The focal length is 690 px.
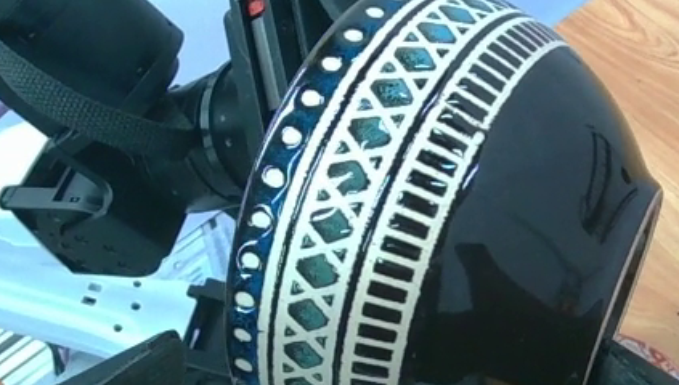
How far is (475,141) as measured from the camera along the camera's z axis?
11.5 centimetres

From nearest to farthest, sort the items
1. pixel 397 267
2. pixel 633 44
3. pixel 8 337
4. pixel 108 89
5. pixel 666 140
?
pixel 397 267 < pixel 108 89 < pixel 666 140 < pixel 633 44 < pixel 8 337

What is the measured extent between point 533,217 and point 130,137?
18.4 centimetres

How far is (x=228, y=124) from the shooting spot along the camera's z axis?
256 millimetres

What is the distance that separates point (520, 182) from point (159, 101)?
0.641 ft

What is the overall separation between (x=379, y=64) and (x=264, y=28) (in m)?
0.108

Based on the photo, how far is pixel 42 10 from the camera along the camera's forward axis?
25.4 cm

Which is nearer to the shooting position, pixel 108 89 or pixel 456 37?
pixel 456 37

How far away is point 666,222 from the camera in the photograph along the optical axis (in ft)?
1.661

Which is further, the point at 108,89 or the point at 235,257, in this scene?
the point at 108,89

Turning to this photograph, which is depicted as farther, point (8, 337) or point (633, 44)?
point (8, 337)

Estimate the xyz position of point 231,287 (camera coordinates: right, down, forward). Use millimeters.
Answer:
(-19, 17, 123)

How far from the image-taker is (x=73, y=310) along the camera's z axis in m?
0.461

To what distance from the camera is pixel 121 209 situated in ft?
1.040

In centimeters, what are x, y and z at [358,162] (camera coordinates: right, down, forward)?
(0.3, -0.5, 11.4)

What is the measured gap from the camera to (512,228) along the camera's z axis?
0.376 feet

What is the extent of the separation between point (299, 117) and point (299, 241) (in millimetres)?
21

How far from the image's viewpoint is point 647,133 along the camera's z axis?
0.570 metres

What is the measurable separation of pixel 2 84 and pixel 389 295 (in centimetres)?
20.2

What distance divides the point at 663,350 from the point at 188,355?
1.052 ft

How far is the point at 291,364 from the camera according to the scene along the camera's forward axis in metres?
0.120

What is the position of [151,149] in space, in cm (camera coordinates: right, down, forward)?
(-7.0, -1.5, 27.0)

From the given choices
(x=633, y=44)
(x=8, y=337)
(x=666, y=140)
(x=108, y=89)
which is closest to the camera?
(x=108, y=89)
